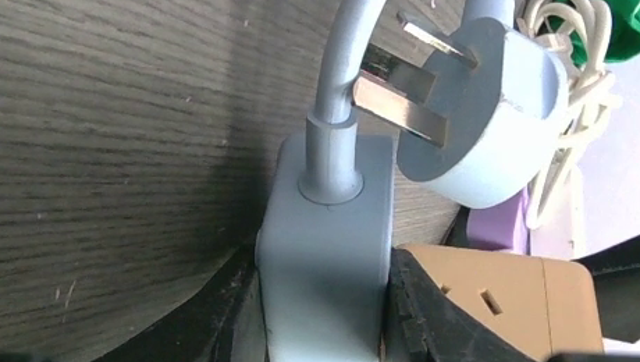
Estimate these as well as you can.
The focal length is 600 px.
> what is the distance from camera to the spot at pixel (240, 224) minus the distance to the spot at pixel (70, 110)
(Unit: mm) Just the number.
59
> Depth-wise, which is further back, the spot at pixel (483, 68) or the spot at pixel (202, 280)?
spot at pixel (202, 280)
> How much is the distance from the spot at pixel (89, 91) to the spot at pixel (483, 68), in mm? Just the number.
69
